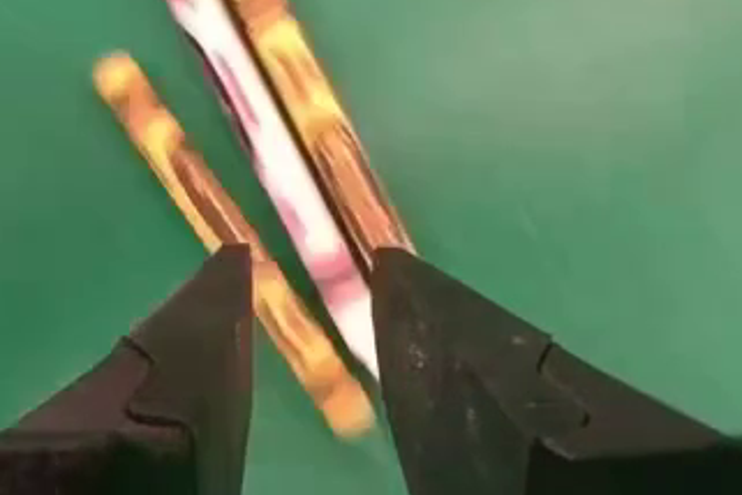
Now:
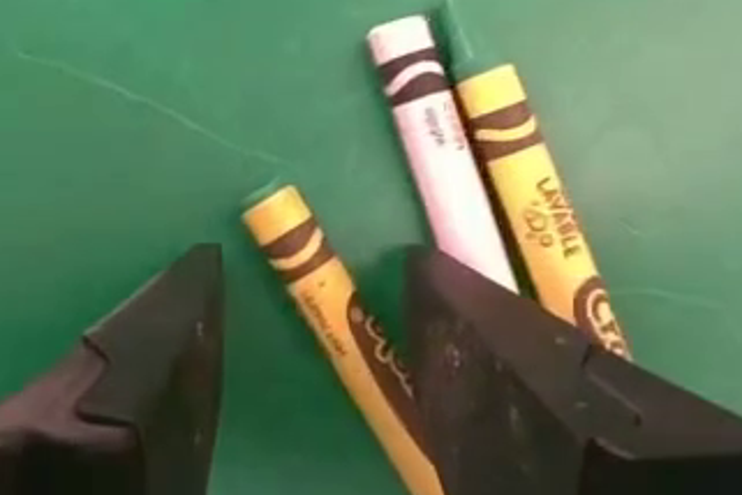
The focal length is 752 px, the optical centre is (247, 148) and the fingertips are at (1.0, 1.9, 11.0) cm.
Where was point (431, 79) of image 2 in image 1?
out of view
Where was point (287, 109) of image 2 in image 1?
[96, 2]
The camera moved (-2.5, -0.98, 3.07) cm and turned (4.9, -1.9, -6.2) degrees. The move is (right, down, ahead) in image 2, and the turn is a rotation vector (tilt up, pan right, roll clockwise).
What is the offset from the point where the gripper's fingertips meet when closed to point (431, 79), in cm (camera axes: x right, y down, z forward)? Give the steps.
Match in image 1: out of view, so can't triangulate
Depth by eye ≈ 10.3 cm
Right of the camera = (x − centre x) × depth / focal length = (431 − 247) × 10.3 / 752 = 2.5 cm
Down from the camera = (y − centre y) × depth / focal length = (79 − 148) × 10.3 / 752 = -0.9 cm
From the fingertips = (right, down, depth) − fingertips = (2.5, -0.9, 10.3) − (1.0, 1.9, 11.0) = (1.5, -2.8, -0.7) cm
Between the fingers? no
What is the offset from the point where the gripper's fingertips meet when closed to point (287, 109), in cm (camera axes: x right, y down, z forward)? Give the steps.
Match in image 1: (96, 2)
Lens distortion: small
Corrected for the turn = (96, 2) rotated by (-4.9, 1.9, 6.2) degrees = (136, 55)
Shift in x = 136 − 287 = -151 px
Pixels from centre = 136 − 247 = -111 px
Depth = (focal length × move right − pixels from centre × move ahead) / shift = (752 × (-2.5) − (-111) × 3.07) / (-151) = (-1880 − (-340.77)) / (-151) = -1539.23 / (-151) = 10.2 cm
Right of the camera = (x − centre x) × depth / focal length = (287 − 247) × 10.2 / 752 = 0.5 cm
Down from the camera = (y − centre y) × depth / focal length = (109 − 148) × 10.2 / 752 = -0.5 cm
From the fingertips = (right, down, depth) − fingertips = (0.5, -0.5, 10.2) − (1.0, 1.9, 11.0) = (-0.5, -2.4, -0.8) cm
Between the fingers? no
